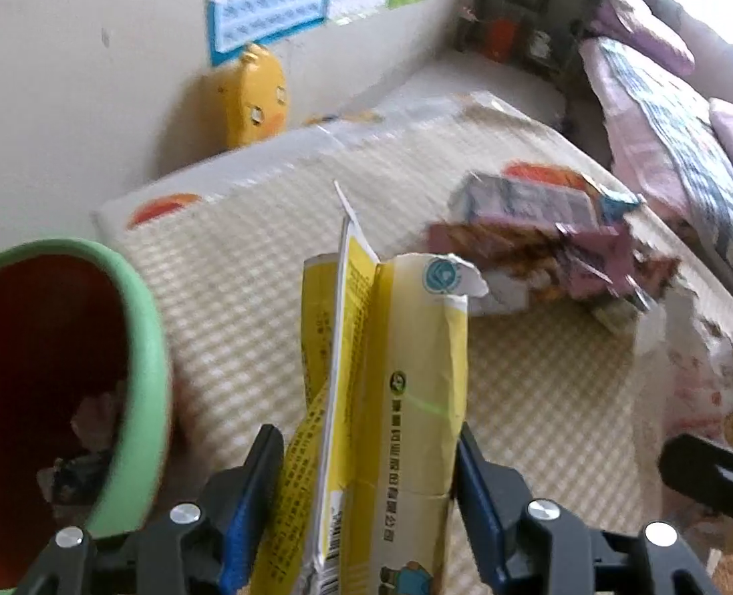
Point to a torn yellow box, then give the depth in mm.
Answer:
[370, 445], 97 mm

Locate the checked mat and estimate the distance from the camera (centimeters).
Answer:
(557, 390), 25.0 centimeters

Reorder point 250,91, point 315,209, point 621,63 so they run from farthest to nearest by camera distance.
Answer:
1. point 621,63
2. point 250,91
3. point 315,209

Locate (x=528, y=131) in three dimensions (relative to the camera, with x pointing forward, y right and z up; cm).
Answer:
(47.0, 20.7, 21.7)

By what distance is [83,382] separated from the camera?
1.040 feet

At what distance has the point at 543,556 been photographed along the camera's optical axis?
0.198 feet

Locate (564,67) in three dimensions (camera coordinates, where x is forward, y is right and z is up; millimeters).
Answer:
(1899, 1121, 1350)

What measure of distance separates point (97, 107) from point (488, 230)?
1.666 ft

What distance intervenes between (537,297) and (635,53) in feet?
6.444

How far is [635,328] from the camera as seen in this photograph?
259 millimetres

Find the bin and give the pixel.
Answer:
[15,405]

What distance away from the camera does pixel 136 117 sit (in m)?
0.494

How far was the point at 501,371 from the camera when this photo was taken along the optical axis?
9.93 inches

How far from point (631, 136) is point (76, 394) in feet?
3.231

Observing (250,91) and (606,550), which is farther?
(250,91)

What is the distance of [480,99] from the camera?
49.8 cm

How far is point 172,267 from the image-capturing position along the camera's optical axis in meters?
0.256

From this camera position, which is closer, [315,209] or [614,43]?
[315,209]

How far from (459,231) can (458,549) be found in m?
0.189

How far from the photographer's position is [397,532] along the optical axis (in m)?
0.087
